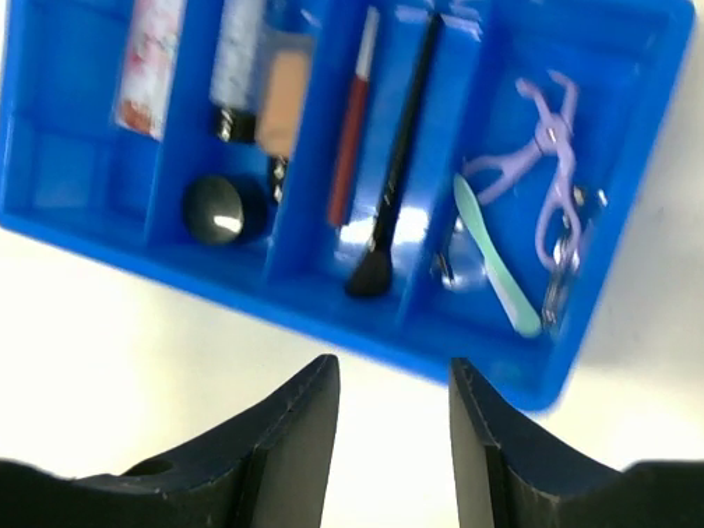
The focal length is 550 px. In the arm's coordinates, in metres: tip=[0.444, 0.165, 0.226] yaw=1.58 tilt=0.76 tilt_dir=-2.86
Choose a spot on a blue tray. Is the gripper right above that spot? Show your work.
Blue tray: at (88, 186)
Going straight down, the gripper lands at: (487, 284)
Offset right in the picture ≈ -0.272 m
Offset up in the picture ≈ 0.063 m
Picture right, in the arm's axes = (cos(yaw), sin(yaw)) = (cos(1.58), sin(1.58)) = (-0.009, 1.000)
Picture up, in the arm's axes = (-sin(yaw), cos(yaw)) = (-1.000, -0.009)
Move = offset right * picture right + offset up * picture up = -0.272 * (-0.009, 1.000) + 0.063 * (-1.000, -0.009) = (-0.061, -0.273) m
Goal = tip + move = (0.444, 0.165) + (-0.061, -0.273) = (0.383, -0.108) m
Length of the move = sqrt((-0.061)^2 + (-0.273)^2) = 0.280 m
Lined up (within 0.02 m)? 0.280 >= 0.02, so no
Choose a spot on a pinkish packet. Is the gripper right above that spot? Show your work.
Pinkish packet: at (157, 25)
Going straight down, the gripper lands at: (487, 284)
Offset right in the picture ≈ -0.212 m
Offset up in the picture ≈ 0.163 m
Picture right, in the arm's axes = (cos(yaw), sin(yaw)) = (cos(1.58), sin(1.58)) = (-0.009, 1.000)
Picture up, in the arm's axes = (-sin(yaw), cos(yaw)) = (-1.000, -0.009)
Move = offset right * picture right + offset up * picture up = -0.212 * (-0.009, 1.000) + 0.163 * (-1.000, -0.009) = (-0.161, -0.213) m
Goal = tip + move = (0.444, 0.165) + (-0.161, -0.213) = (0.283, -0.048) m
Length of the move = sqrt((-0.161)^2 + (-0.213)^2) = 0.267 m
Lined up (within 0.02 m)? 0.267 >= 0.02, so no
